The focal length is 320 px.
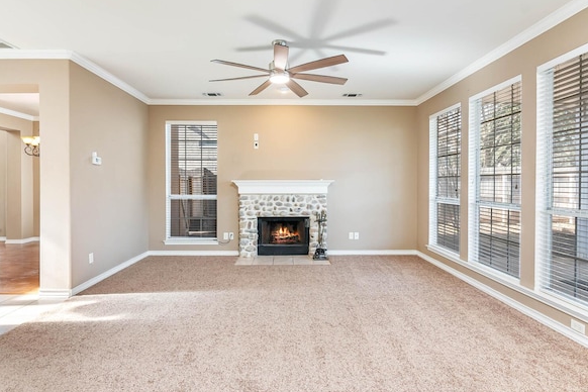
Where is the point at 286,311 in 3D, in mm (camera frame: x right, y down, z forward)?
(-79, 1183, 3259)

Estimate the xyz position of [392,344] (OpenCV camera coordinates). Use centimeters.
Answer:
(80, 120, 260)

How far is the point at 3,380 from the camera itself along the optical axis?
209 cm

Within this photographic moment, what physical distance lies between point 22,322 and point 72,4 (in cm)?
290

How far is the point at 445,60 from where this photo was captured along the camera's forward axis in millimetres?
3904

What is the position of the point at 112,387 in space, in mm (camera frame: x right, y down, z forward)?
(-1164, 1228, 2034)

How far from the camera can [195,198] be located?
5.81 m

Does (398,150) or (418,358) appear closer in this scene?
(418,358)

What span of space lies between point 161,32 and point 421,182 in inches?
180

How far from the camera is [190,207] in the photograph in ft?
19.2

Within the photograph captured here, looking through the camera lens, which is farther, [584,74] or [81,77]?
[81,77]

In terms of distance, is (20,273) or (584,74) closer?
(584,74)

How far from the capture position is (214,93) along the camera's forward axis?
5210mm

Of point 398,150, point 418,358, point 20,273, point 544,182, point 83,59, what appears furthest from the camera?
point 398,150

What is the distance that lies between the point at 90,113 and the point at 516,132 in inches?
197

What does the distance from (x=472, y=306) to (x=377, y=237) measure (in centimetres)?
249

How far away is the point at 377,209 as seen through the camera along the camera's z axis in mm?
5813

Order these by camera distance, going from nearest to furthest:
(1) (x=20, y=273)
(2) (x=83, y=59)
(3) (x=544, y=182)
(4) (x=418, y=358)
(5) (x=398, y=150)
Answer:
(4) (x=418, y=358) < (3) (x=544, y=182) < (2) (x=83, y=59) < (1) (x=20, y=273) < (5) (x=398, y=150)

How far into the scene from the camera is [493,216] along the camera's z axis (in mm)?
3871

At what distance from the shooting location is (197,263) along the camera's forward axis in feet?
17.0

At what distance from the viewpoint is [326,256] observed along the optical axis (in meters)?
5.50

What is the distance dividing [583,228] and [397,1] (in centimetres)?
245

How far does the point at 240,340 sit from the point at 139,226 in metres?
3.57
